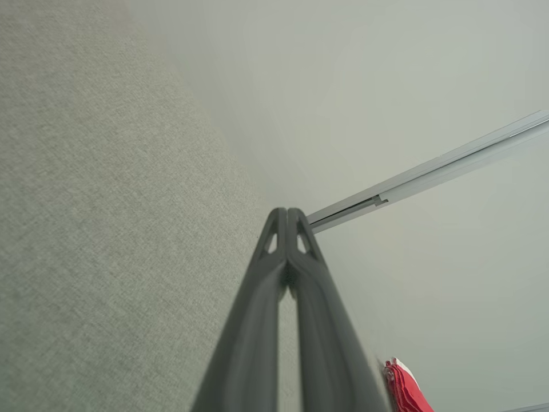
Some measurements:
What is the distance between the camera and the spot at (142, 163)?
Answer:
24.5 centimetres.
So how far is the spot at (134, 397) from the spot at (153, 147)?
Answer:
19.6 centimetres.
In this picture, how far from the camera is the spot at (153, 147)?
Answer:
26.7 centimetres.
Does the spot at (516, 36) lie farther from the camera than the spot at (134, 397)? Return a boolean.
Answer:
True
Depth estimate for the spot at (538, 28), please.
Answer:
48.7 centimetres.
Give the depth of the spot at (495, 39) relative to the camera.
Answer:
51.2 centimetres.
